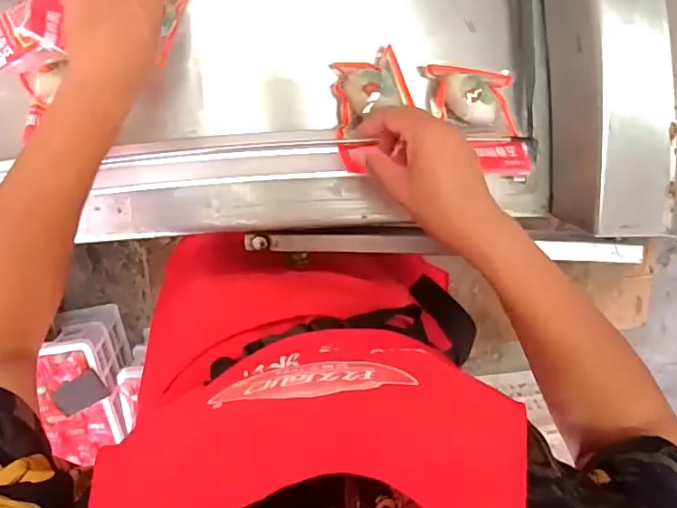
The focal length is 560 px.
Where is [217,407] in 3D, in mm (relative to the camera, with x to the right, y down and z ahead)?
(-62, 81, 281)

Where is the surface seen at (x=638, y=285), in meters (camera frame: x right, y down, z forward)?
(1.139, 0.099, 1.873)

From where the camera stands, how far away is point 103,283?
1408 millimetres

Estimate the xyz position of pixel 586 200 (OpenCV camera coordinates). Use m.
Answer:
(0.258, -0.056, 0.534)

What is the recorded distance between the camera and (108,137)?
36.9 centimetres

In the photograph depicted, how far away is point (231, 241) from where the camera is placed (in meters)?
0.650

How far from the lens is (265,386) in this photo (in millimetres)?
293

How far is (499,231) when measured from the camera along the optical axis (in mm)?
407

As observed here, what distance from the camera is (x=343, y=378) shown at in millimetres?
292

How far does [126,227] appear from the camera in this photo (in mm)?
568

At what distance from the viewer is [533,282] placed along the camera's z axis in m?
0.397

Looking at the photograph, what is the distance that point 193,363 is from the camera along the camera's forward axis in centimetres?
45.0
